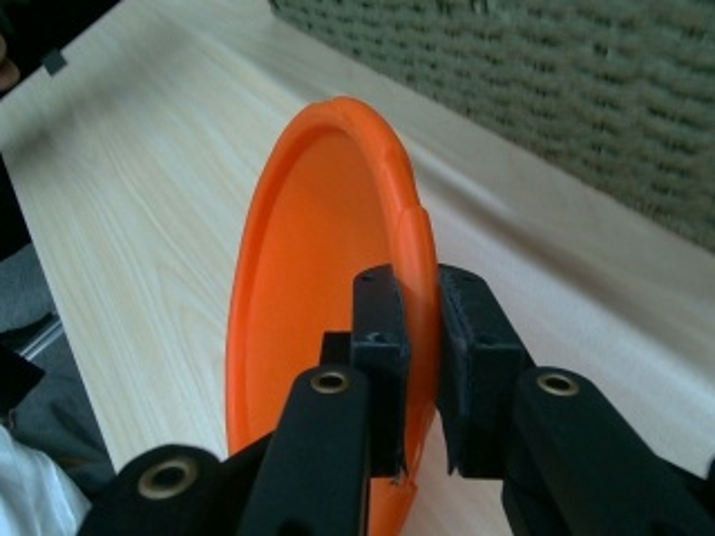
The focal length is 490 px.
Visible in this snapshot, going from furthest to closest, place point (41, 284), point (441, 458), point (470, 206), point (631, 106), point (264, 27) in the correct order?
point (41, 284) → point (264, 27) → point (470, 206) → point (441, 458) → point (631, 106)

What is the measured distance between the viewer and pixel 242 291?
0.222m

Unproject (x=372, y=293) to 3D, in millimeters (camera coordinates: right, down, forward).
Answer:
(3, 5, 92)

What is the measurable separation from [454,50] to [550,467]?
20.6 centimetres

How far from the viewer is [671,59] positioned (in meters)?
0.137

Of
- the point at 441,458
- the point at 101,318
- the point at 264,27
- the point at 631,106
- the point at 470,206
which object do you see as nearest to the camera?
the point at 631,106

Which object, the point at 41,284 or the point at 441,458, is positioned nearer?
the point at 441,458

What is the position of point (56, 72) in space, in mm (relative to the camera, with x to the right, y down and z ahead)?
(-302, -197, 490)

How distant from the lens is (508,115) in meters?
0.221

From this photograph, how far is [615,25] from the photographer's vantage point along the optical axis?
14.4cm

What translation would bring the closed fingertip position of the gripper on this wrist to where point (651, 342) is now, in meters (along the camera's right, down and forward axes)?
(0.096, 0.021, 0.061)

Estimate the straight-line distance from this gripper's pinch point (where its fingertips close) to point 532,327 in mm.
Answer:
100

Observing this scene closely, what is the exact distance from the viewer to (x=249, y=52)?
372 millimetres

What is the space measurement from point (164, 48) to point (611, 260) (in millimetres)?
409

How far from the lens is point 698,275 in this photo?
0.178 metres

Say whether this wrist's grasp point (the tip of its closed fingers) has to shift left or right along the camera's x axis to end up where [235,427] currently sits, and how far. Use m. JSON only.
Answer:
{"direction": "left", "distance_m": 0.062}

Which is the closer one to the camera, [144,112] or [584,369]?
[584,369]

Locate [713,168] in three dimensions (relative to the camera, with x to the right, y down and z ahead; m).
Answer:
(0.113, -0.032, 0.151)

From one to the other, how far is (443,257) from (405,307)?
0.134 m

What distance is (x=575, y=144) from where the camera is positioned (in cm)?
19.8

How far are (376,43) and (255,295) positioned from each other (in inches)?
6.38

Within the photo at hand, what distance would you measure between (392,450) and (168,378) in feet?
0.657

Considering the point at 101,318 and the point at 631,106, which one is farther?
the point at 101,318

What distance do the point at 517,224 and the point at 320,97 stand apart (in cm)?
16.3

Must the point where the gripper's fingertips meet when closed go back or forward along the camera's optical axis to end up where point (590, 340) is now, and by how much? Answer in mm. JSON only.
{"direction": "forward", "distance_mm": 69}

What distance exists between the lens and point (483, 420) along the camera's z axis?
76 millimetres

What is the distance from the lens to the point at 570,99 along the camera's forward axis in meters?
0.182
